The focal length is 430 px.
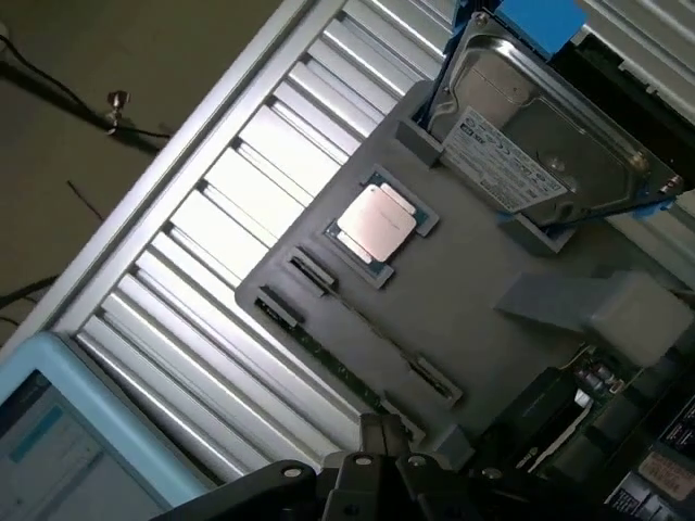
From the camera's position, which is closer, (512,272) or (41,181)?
(512,272)

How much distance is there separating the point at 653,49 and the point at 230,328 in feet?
1.190

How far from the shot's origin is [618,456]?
0.934ft

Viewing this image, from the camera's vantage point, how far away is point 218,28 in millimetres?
955

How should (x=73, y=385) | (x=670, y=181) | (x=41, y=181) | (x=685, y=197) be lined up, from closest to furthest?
(x=670, y=181), (x=73, y=385), (x=685, y=197), (x=41, y=181)

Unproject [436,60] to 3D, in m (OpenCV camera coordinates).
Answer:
(0.065, -0.149, 0.308)

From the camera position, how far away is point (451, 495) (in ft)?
0.297

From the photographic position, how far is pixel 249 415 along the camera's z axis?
307 mm

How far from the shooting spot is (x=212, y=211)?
31.2cm

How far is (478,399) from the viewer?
0.296 metres

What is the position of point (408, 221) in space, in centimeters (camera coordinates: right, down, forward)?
(4.2, -2.9, 28.6)

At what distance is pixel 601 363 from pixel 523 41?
17.6 cm

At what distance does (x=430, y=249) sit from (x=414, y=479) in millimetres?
213

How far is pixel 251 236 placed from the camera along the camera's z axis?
31.0cm

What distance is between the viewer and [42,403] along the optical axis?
0.919 feet

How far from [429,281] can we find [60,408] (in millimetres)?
262

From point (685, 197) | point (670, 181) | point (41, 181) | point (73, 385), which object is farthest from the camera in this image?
point (41, 181)

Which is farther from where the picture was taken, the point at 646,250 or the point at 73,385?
the point at 646,250

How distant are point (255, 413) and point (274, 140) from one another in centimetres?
19.8

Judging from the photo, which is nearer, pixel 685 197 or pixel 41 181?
pixel 685 197

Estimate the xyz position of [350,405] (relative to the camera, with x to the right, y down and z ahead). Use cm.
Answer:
(0.3, 10.0, 30.5)

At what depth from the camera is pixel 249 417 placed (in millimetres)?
307

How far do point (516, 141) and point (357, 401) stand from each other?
7.01 inches
